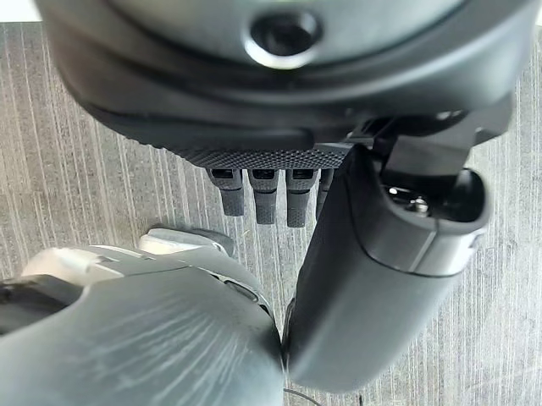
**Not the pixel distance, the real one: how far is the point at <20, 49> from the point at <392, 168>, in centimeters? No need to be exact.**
Roughly 85 cm.

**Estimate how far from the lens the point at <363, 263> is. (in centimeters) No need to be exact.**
I'd estimate 6 cm.

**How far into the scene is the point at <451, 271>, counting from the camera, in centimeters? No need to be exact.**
Its depth is about 6 cm.

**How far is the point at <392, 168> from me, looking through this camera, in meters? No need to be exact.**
That's 0.06 m.

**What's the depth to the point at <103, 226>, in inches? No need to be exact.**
Roughly 25 in from the viewpoint.

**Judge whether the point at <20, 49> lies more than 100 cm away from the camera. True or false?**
False

